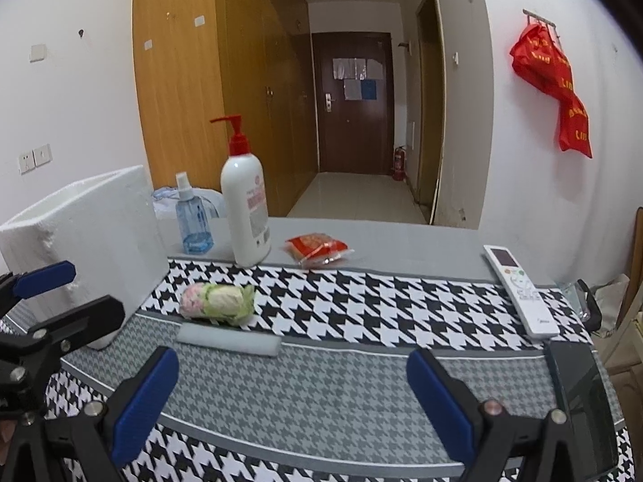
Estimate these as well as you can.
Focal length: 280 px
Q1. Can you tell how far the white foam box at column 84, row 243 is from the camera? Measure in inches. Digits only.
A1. 8.6

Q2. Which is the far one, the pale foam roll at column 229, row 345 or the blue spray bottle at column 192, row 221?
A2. blue spray bottle

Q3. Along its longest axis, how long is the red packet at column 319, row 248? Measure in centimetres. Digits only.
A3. 7.9

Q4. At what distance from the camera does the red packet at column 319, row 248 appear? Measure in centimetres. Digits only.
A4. 34.9

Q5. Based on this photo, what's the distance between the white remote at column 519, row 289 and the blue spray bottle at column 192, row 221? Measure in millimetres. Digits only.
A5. 458

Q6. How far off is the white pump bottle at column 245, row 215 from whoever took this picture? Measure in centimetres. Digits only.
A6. 33.1

